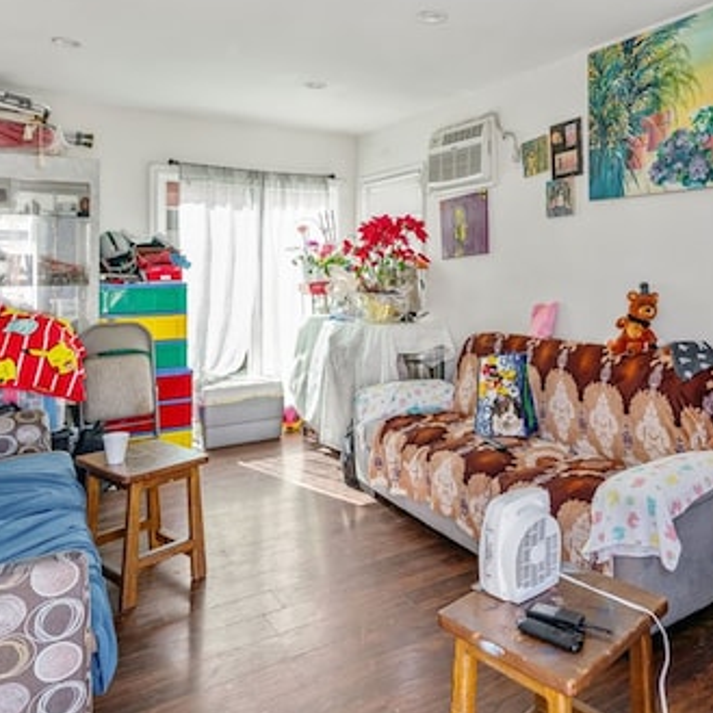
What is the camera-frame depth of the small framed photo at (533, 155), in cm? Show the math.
Edges: (535, 136), (535, 176)
Real size parallel to the image plane ≈ 22.3 cm
Apparent size = 176 - 136 = 40 px
Focal length ≈ 640 px
Depth = focal length × real size / apparent size = 640 × 22.3 / 40 = 356.8 cm
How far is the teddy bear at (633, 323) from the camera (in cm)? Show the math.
Edges: (641, 282), (638, 354)
Real size parallel to the image plane ≈ 33.2 cm
Apparent size = √((641 - 638)² + (354 - 282)²) = 72 px
Depth = focal length × real size / apparent size = 640 × 33.2 / 72 = 295.1 cm
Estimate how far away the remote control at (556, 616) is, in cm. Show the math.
Edges: (525, 609), (586, 624)
Real size parallel to the image plane ≈ 13.4 cm
Apparent size = √((586 - 525)² + (624 - 609)²) = 63 px
Depth = focal length × real size / apparent size = 640 × 13.4 / 63 = 136.1 cm
